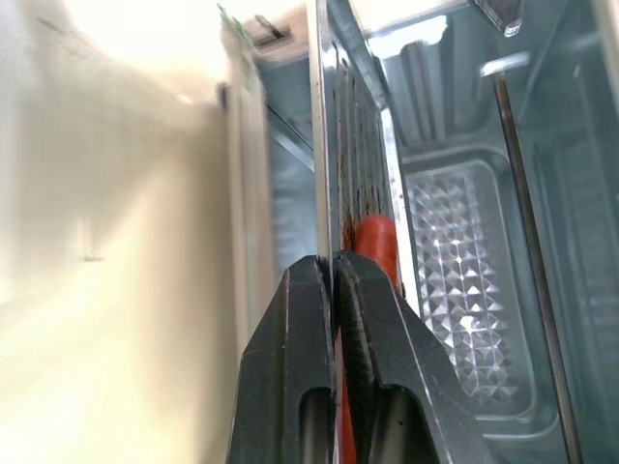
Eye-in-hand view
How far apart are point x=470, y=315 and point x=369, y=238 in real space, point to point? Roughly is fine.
roughly 21cm

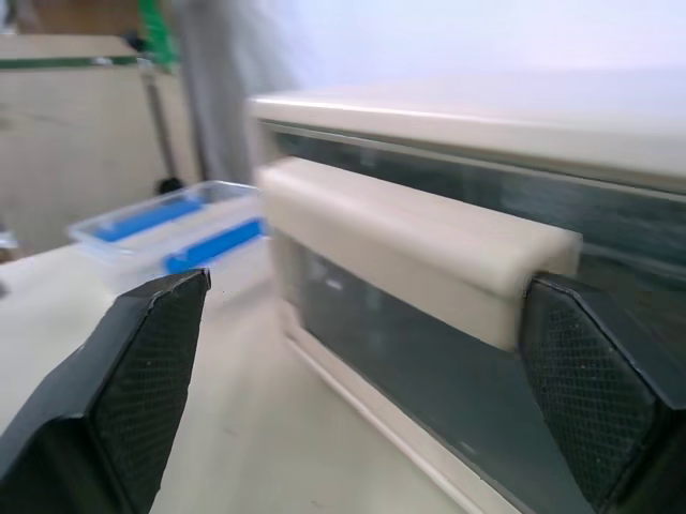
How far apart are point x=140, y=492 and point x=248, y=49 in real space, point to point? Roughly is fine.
roughly 91cm

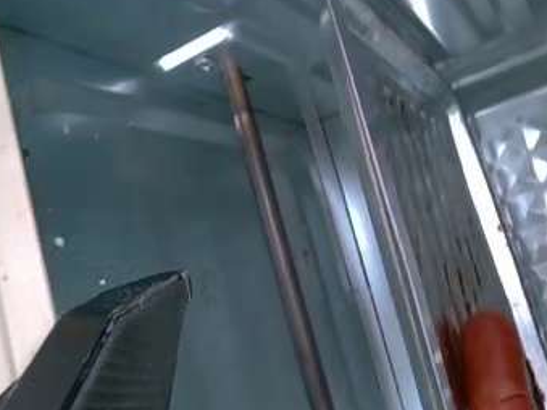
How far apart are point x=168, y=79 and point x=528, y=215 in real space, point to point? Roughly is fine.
roughly 18cm

